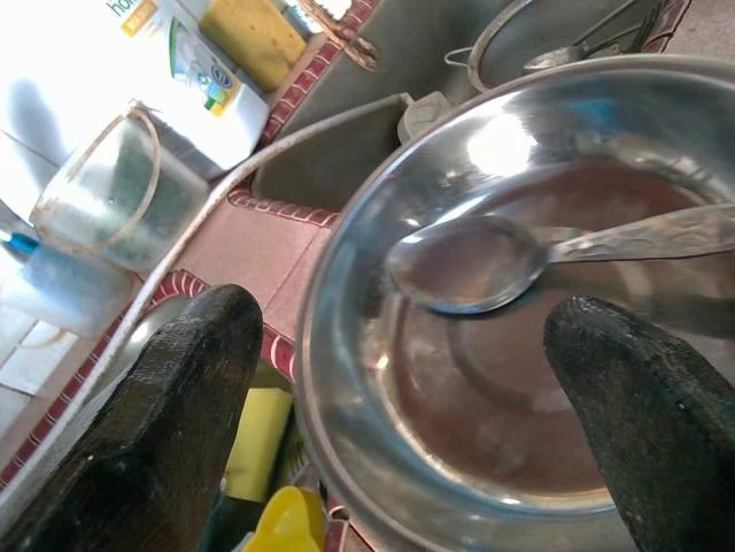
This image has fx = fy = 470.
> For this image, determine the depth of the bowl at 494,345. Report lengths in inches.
The bowl at 494,345 appears at a camera distance of 6 in.
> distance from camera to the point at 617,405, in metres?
Along the camera's viewing axis, the point at 617,405 is 0.08 m out.
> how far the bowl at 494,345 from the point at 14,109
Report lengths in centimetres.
The point at 14,109 lies at a distance from the bowl at 494,345 of about 45 cm.
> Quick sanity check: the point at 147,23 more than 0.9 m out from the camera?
no
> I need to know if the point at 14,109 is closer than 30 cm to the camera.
no
